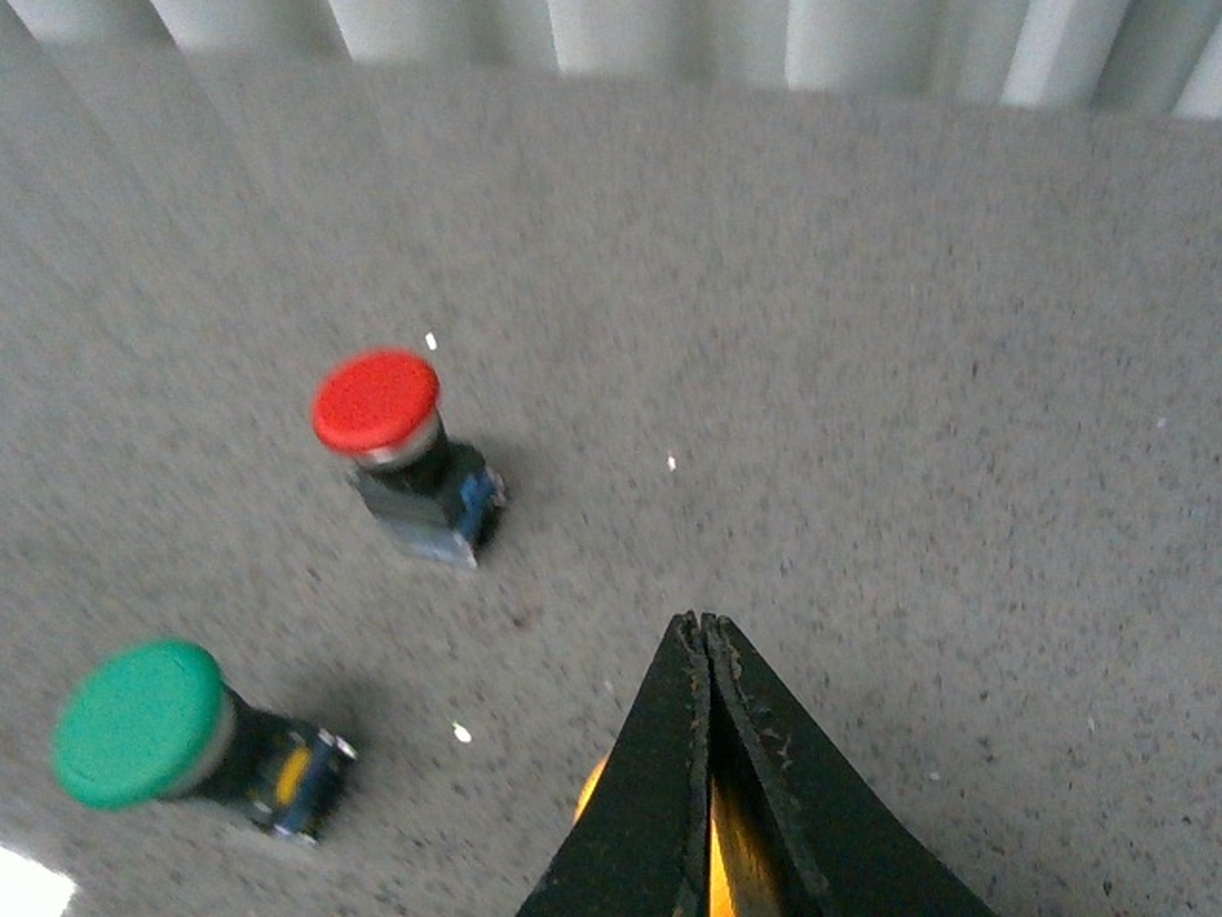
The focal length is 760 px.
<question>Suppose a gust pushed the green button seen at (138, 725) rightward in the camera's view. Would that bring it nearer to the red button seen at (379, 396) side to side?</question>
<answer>yes</answer>
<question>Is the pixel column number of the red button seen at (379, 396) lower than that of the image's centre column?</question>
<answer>yes</answer>
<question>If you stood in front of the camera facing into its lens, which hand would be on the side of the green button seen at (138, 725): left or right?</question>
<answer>right</answer>
